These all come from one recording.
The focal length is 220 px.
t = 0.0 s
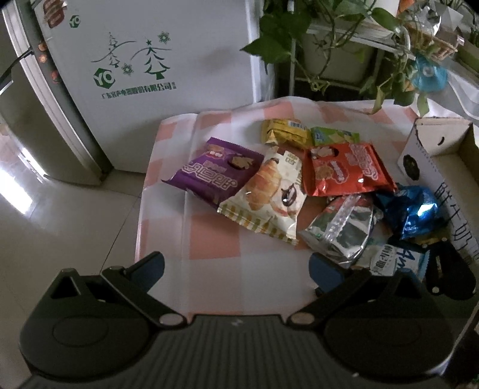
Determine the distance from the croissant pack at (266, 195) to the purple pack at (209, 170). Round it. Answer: They're about 8 cm apart.
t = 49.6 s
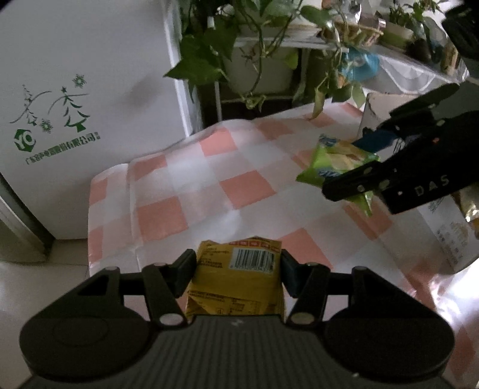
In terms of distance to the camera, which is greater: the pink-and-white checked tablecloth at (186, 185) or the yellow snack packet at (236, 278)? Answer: The pink-and-white checked tablecloth, it's more distant.
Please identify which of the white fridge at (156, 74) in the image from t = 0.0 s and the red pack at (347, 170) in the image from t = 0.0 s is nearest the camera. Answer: The red pack is closest.
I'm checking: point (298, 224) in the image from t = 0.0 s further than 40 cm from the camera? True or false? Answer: false
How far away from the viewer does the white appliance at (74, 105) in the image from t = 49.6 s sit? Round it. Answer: It's roughly 26 cm from the lens.
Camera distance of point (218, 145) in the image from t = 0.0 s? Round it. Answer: That's 30 cm.
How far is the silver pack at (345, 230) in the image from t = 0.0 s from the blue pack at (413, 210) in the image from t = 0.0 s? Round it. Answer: Around 8 cm.
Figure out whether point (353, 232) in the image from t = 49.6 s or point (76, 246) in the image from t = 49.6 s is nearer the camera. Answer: That would be point (353, 232) in the image from t = 49.6 s.
